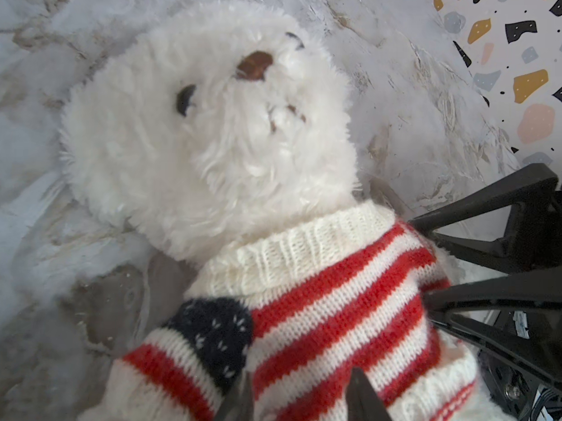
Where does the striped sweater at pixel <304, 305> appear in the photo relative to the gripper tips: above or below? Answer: above
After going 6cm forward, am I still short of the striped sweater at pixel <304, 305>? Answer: nope
